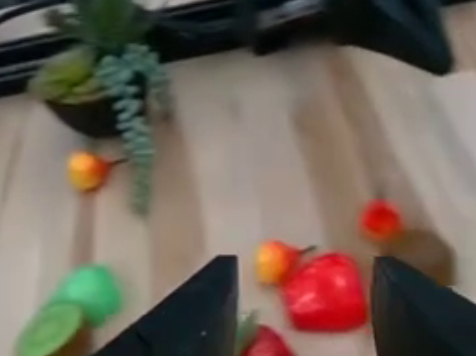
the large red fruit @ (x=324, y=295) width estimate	5.1 centimeters
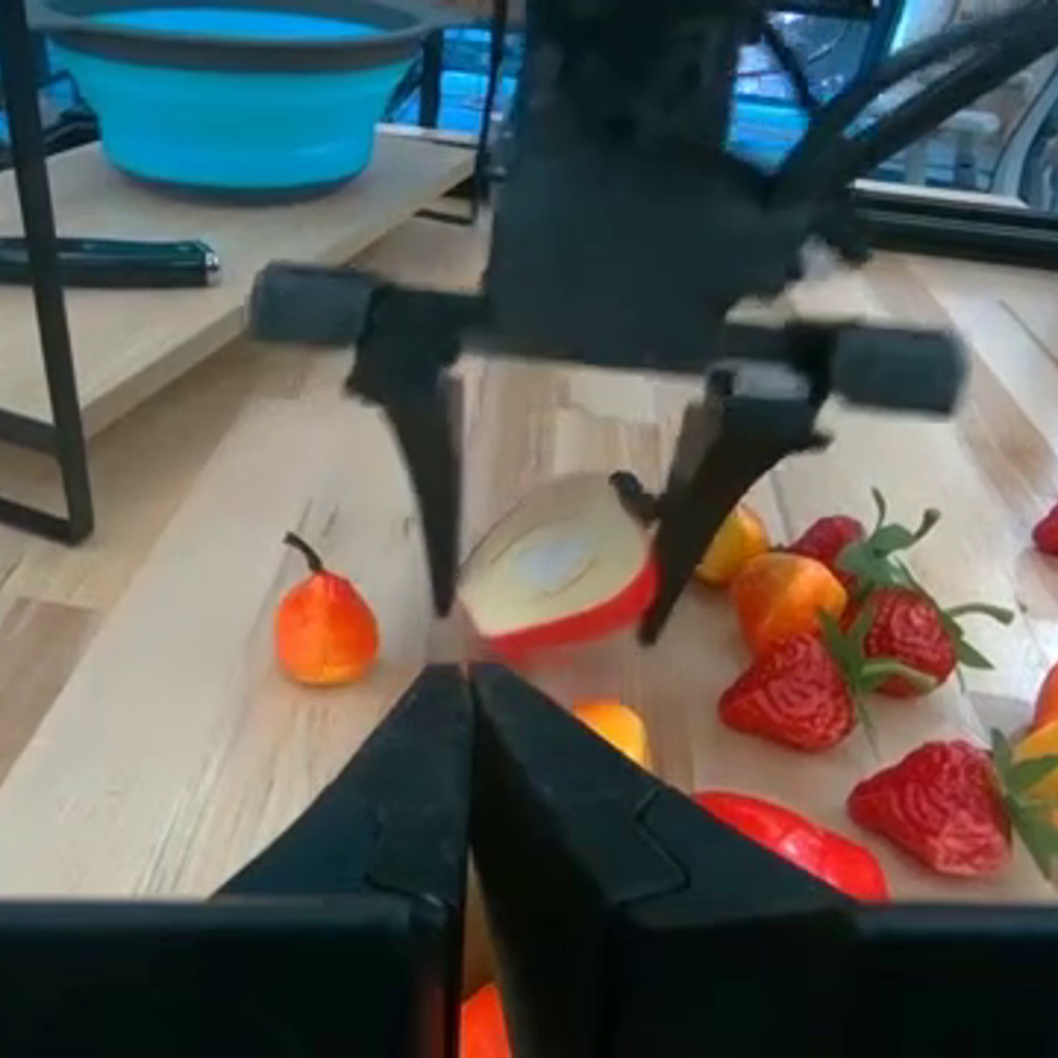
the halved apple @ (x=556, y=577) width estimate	5.4 centimeters
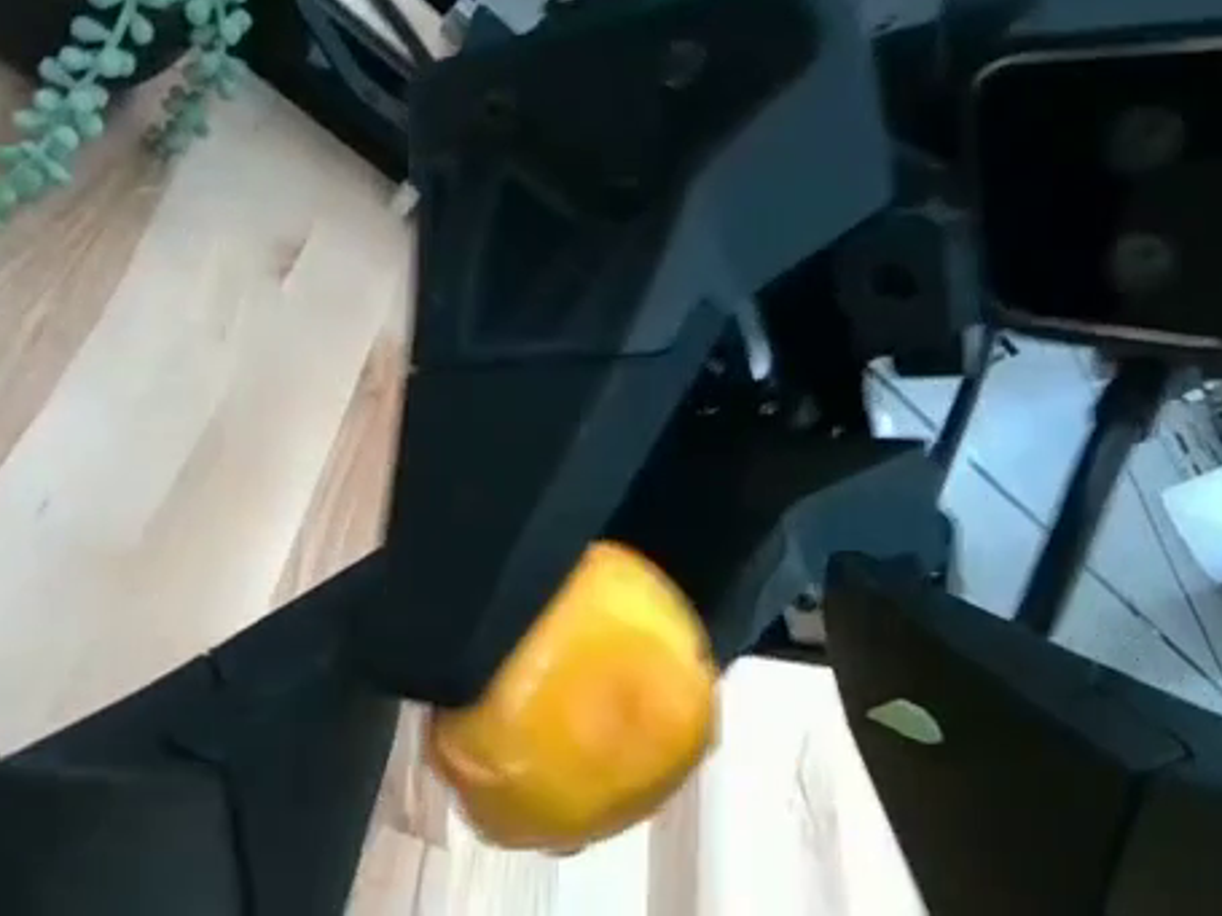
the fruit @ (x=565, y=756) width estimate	1.9 centimeters
